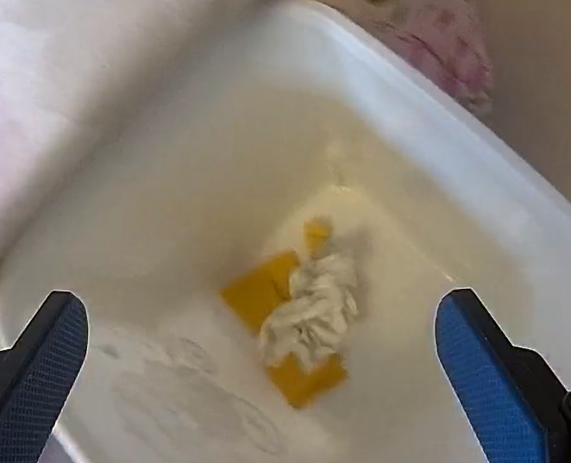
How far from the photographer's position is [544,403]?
0.254ft

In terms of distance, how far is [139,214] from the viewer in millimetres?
280

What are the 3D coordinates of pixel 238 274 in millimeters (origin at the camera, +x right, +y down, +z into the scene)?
(-40, 37, 456)

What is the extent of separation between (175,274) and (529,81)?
0.354 meters

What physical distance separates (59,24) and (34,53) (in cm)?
1.6

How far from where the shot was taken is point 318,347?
17.12 inches

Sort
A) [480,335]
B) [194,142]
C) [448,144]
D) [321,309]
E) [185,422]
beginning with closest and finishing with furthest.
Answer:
[480,335] < [448,144] < [194,142] < [185,422] < [321,309]

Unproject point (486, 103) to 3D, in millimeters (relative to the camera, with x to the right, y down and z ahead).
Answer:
(158, -96, 386)

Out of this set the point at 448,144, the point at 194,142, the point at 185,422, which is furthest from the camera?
the point at 185,422

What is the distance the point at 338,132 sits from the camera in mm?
347

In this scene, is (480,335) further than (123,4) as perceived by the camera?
No

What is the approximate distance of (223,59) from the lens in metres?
0.223

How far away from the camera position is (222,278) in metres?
0.453

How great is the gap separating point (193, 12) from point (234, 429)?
27.0cm

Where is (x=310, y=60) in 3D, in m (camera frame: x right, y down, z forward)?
(0.013, -0.081, 0.245)

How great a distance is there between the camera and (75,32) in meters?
0.186

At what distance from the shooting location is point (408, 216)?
1.384ft

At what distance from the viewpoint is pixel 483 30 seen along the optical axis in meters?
0.457

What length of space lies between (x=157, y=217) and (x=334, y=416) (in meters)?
0.238

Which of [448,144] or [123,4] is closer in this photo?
[123,4]

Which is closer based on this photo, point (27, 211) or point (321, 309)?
point (27, 211)

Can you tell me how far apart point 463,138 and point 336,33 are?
7.0cm

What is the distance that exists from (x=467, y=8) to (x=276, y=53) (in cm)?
14.9
